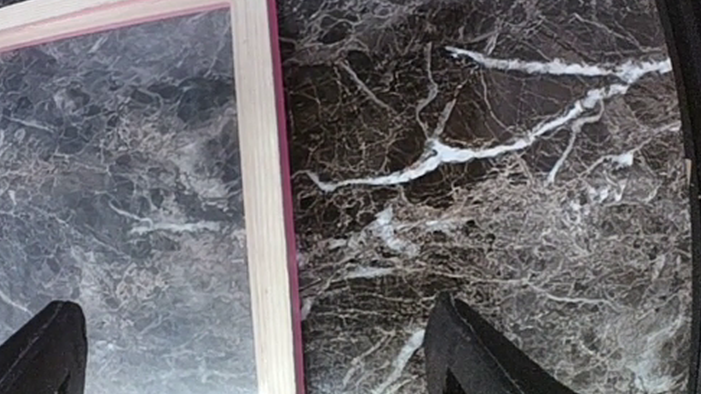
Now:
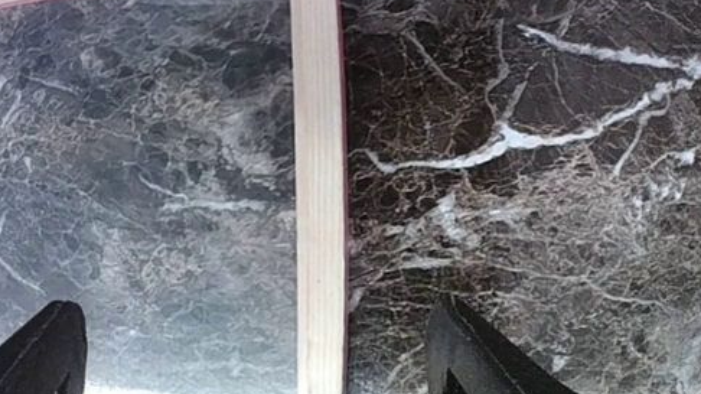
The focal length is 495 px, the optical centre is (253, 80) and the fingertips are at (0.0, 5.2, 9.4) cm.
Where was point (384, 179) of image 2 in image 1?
[325, 197]
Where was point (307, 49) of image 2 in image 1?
[246, 83]
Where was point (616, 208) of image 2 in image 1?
[553, 213]
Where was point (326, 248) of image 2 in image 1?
[271, 261]
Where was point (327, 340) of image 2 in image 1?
[278, 346]
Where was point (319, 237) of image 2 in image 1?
[264, 251]
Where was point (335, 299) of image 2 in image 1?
[282, 308]
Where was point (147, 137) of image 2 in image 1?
[115, 168]
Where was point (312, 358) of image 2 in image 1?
[267, 363]
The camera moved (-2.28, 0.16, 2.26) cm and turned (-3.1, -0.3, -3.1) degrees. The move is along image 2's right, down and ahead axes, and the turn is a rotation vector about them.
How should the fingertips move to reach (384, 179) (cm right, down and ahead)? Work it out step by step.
Same point in image 1: (325, 197)
Lens distortion: small
With the camera's turn undone = (325, 197) rotated by (3.1, 0.3, 3.1) degrees = (321, 173)
Disparity in x = 321 - 384 = -63 px
Pixels from centre = 321 - 253 = 68 px
Depth = (focal length * move right - pixels from centre * move ahead) / disparity = (495 * (-2.28) - 68 * 2.26) / (-63) = (-1128.6 - 153.68) / (-63) = -1282.28 / (-63) = 20.4 cm
Right of the camera ≈ 5.6 cm
Down from the camera ≈ 4.2 cm
From the fingertips = (right, down, depth) - fingertips = (5.6, 4.2, 20.4) - (0.0, 5.2, 9.4) = (5.6, -1.0, 11.0) cm
Would the fingertips close on that exact spot? no
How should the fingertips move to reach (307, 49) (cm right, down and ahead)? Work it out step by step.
Same point in image 1: (246, 83)
Lens distortion: small
With the camera's turn undone = (246, 83) rotated by (3.1, 0.3, 3.1) degrees = (249, 56)
Disparity in x = 249 - 307 = -58 px
Pixels from centre = 249 - 253 = -4 px
Depth = (focal length * move right - pixels from centre * move ahead) / disparity = (495 * (-2.28) - (-4) * 2.26) / (-58) = (-1128.6 - (-9.04)) / (-58) = -1119.56 / (-58) = 19.3 cm
Right of the camera = (x - centre x) * depth / focal length = (307 - 253) * 19.3 / 495 = 2.1 cm
Down from the camera = (y - centre y) * depth / focal length = (49 - 80) * 19.3 / 495 = -1.2 cm
From the fingertips = (right, down, depth) - fingertips = (2.1, -1.2, 19.3) - (0.0, 5.2, 9.4) = (2.1, -6.4, 9.9) cm
Would the fingertips close on that exact spot? no
